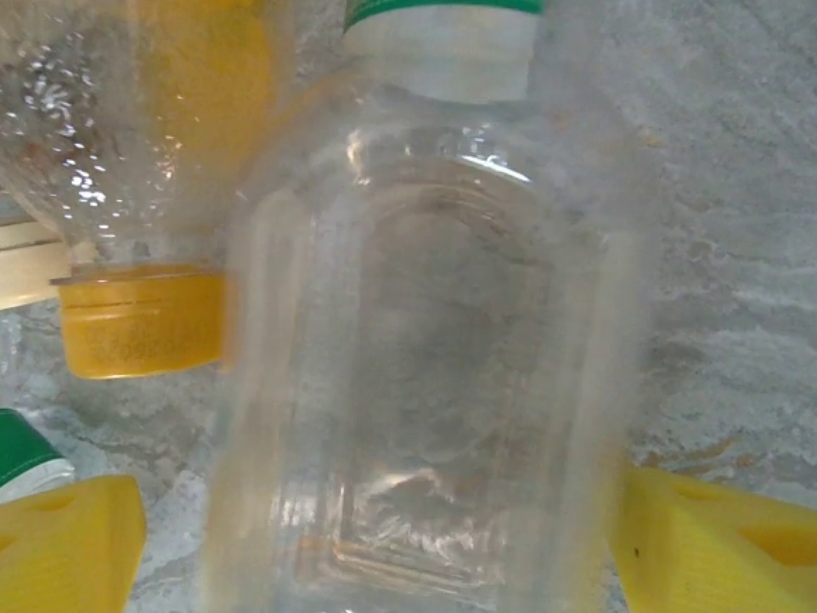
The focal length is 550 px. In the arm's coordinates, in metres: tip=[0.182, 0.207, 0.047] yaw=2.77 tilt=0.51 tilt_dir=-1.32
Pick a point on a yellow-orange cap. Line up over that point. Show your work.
Yellow-orange cap: at (138, 322)
Spot straight below the gripper: (419, 440)
Gap right in the picture ≈ -0.038 m
Gap up in the picture ≈ 0.030 m
Picture right, in the arm's axes = (cos(yaw), sin(yaw)) = (cos(2.77), sin(2.77)) = (-0.932, 0.363)
Picture up, in the arm's axes = (-sin(yaw), cos(yaw)) = (-0.363, -0.932)
Move = gap right × picture right + gap up × picture up = -0.038 × (-0.932, 0.363) + 0.030 × (-0.363, -0.932) = (0.025, -0.042) m
Goal = tip + move = (0.182, 0.207) + (0.025, -0.042) = (0.207, 0.165) m
Distance to move = √(0.025² + (-0.042)²) = 0.049 m
Lined up to begin with (within 0.02 m)? 0.049 ≥ 0.02, so no
